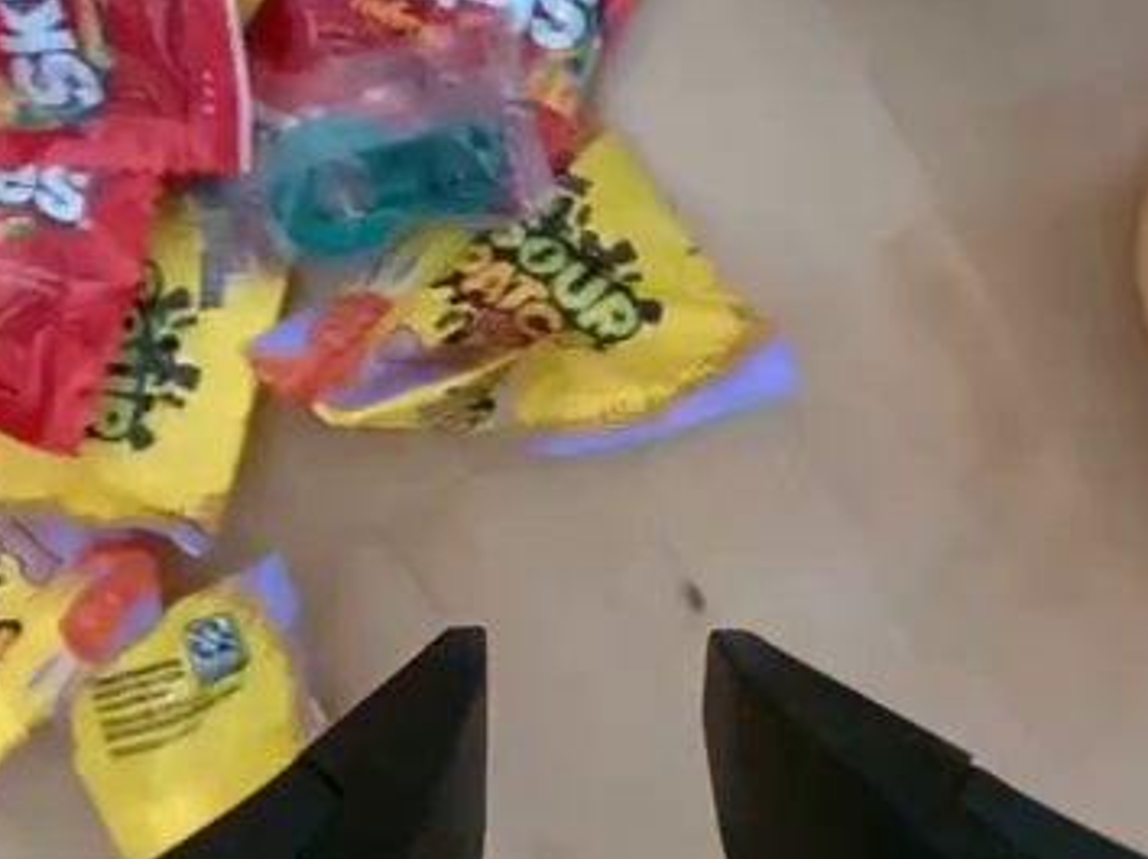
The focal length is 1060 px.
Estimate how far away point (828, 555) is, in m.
0.22
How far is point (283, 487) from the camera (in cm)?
21.5
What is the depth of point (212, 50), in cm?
18.8
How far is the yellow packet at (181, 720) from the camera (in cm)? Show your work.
Real size: about 4.7 cm
Opposite edges: (86, 784), (294, 646)
Size in pixels = sqrt((294 - 86)^2 + (784 - 646)^2) = 250 px
Distance from the camera = focal length * real size / size in pixels = 1060 * 4.7 / 250 = 19.9 cm
